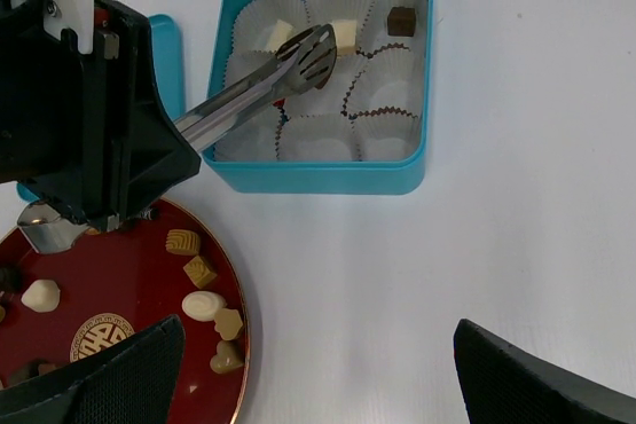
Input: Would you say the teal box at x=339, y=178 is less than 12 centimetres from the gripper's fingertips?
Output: nope
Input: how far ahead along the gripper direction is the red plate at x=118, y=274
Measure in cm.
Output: 18.9 centimetres
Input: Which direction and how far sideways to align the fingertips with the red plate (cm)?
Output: left by 19.4 centimetres
